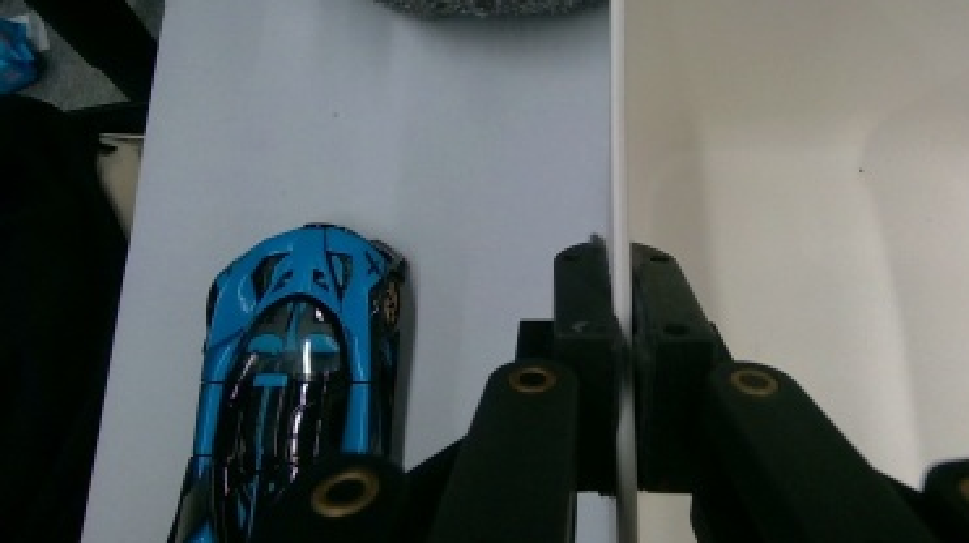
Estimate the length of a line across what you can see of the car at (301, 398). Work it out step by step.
True size ~ 6.8 cm
Endpoints: (201, 382), (392, 414)
Apparent size = sqrt((392 - 201)**2 + (414 - 382)**2) = 194 px
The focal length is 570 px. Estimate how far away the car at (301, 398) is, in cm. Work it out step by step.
Depth = focal length * true size / apparent size = 570 * 6.8 / 194 = 20.0 cm
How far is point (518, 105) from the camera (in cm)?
25.3
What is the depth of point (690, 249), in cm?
22.2
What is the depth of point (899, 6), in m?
0.189
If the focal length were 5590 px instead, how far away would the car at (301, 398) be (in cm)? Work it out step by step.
Depth = focal length * true size / apparent size = 5590 * 6.8 / 194 = 195.9 cm
